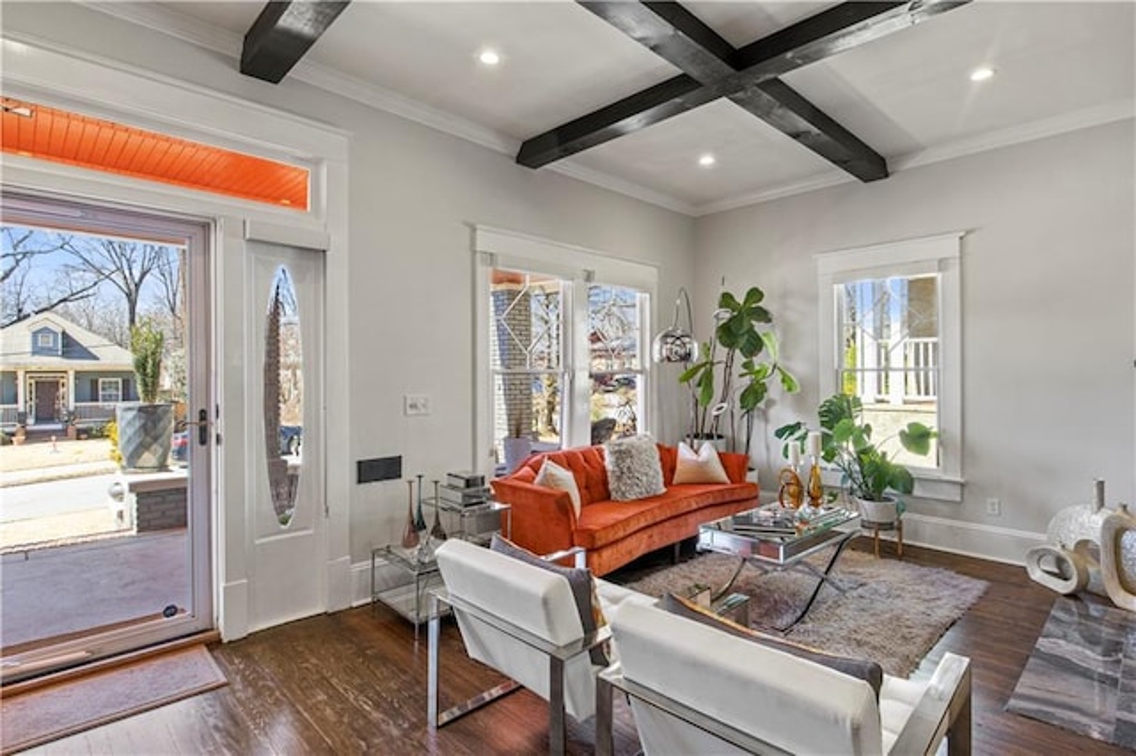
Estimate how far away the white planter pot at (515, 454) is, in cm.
455.9
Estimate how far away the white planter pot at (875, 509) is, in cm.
439.8
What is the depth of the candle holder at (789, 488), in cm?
366.4
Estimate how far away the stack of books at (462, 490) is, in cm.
366.6
